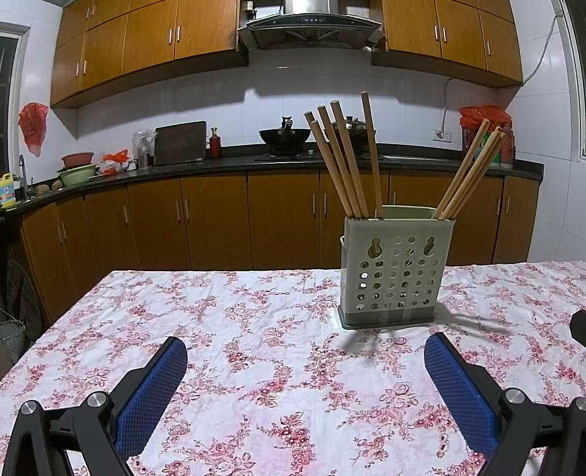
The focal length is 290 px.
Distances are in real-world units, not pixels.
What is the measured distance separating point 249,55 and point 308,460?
2.246 m

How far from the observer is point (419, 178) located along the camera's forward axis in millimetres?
1467

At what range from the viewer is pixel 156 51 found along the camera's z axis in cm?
143.3

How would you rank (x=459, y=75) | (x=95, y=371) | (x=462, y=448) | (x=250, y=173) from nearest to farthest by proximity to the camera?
(x=462, y=448)
(x=95, y=371)
(x=250, y=173)
(x=459, y=75)

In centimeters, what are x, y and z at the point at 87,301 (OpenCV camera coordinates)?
(-36.9, 10.5, 40.5)

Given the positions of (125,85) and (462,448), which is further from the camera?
(125,85)

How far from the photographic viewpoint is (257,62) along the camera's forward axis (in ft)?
5.928

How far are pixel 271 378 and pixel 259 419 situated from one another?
54 millimetres

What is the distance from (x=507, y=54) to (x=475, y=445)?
2.439 metres

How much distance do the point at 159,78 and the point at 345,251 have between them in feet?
7.145

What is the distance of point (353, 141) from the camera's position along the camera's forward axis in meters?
1.623

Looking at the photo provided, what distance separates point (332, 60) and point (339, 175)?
1969mm

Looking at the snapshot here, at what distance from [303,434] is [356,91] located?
210.9cm

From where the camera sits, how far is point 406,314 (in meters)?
0.345

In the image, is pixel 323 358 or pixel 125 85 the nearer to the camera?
pixel 323 358

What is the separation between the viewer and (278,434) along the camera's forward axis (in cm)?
20.1

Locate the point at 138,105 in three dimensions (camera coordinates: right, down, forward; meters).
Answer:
(-1.251, -1.085, 1.895)

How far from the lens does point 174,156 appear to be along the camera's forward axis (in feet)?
6.389

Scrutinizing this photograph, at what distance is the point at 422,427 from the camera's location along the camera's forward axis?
0.632ft

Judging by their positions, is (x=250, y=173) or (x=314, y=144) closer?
(x=250, y=173)

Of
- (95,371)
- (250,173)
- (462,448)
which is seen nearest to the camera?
(462,448)

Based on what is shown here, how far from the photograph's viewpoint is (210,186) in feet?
4.953

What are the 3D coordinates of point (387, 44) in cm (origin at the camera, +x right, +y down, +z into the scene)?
(56.8, -121.9, 141.6)
